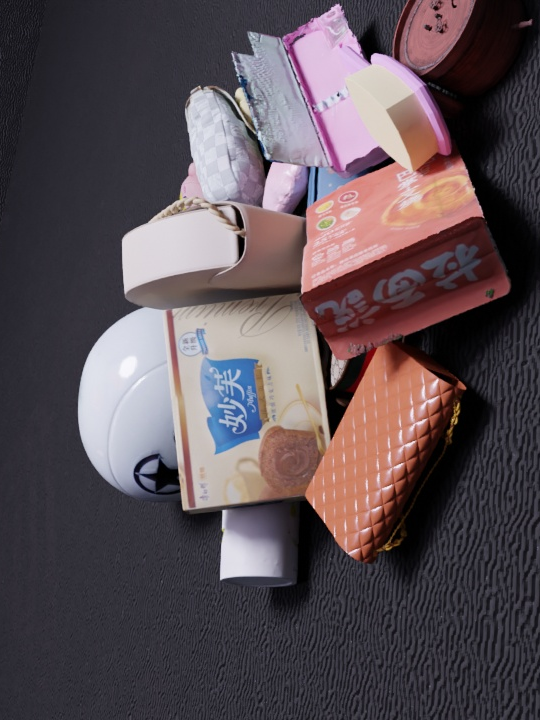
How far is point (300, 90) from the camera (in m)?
0.993
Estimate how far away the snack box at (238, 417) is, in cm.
92.5
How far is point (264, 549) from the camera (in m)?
0.921
